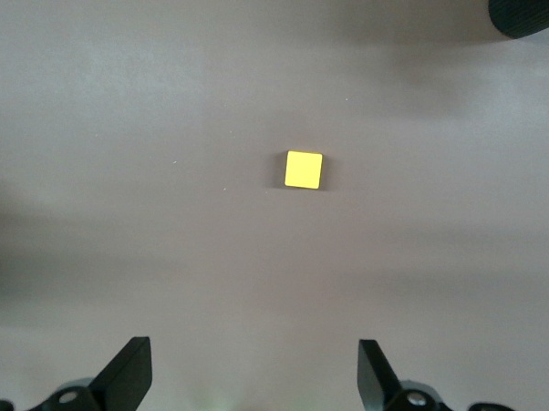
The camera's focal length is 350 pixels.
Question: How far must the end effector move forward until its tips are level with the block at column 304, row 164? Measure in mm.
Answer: About 364 mm.

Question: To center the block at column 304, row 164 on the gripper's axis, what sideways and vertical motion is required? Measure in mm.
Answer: Right: 47 mm, then up: 99 mm.

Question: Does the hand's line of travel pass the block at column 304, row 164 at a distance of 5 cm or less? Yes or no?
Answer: no

